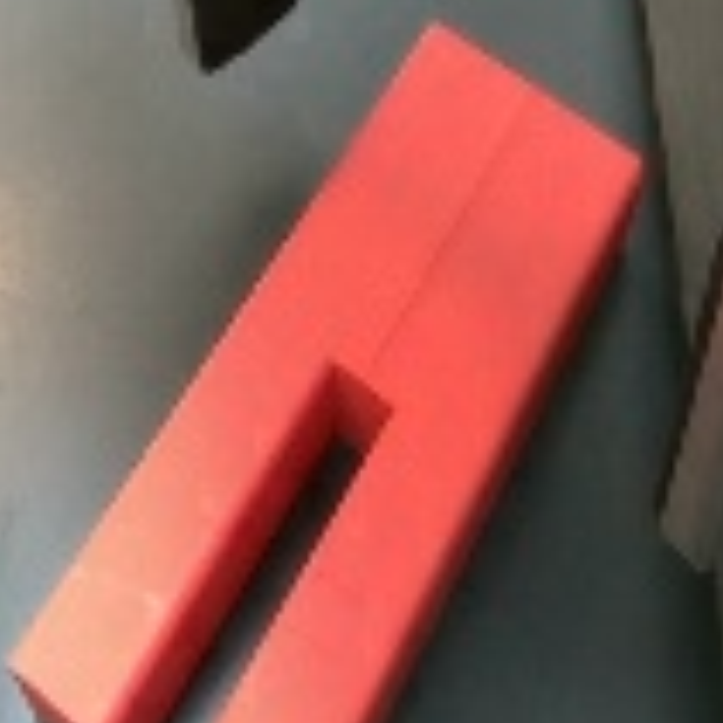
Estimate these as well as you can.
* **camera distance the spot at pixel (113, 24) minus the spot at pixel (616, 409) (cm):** 2.9
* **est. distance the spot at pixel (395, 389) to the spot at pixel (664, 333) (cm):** 5.1
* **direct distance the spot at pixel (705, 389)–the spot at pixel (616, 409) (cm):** 4.6
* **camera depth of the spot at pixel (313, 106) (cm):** 18.9
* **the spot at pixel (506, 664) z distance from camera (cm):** 14.9
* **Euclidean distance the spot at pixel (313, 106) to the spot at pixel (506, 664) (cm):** 8.2
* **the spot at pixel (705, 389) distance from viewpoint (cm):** 12.1
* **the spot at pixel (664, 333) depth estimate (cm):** 17.2
